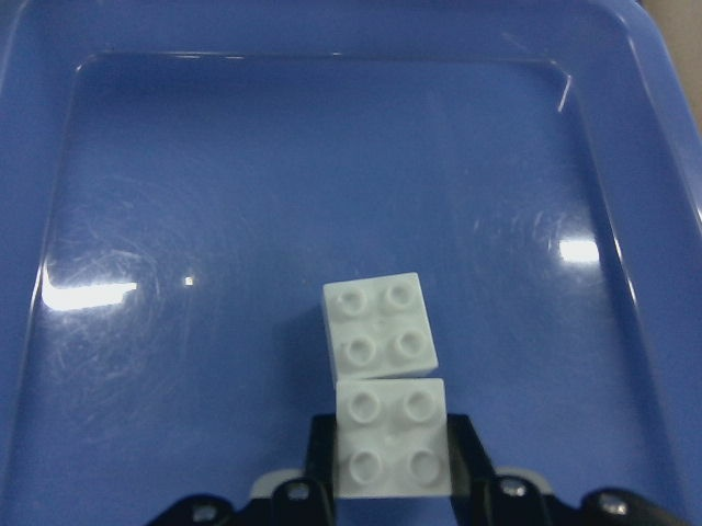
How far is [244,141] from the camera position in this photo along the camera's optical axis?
0.681 feet

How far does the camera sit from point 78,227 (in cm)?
18.8

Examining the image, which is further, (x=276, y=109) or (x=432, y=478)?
(x=276, y=109)

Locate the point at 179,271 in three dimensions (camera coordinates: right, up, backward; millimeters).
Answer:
(-63, -3, -185)

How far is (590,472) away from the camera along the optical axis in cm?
16.9

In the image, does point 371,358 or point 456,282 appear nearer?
point 371,358

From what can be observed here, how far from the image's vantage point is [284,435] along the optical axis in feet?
0.545

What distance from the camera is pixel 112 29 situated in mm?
211

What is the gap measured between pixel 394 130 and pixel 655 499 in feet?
0.539

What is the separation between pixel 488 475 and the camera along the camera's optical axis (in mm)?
121

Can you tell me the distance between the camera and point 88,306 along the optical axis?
177 millimetres

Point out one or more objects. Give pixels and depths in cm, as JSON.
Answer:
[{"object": "loose block", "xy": [378, 326], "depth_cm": 16.1}, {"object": "gripped block", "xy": [392, 438], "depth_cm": 14.3}]

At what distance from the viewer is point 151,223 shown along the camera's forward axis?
0.191 meters

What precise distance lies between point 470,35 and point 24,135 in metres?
0.184

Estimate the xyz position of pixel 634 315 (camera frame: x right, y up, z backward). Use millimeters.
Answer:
(106, -20, -192)

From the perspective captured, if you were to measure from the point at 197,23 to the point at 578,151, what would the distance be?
6.68 inches

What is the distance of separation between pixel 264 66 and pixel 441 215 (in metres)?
0.101

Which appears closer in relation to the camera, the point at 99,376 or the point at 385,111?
the point at 99,376
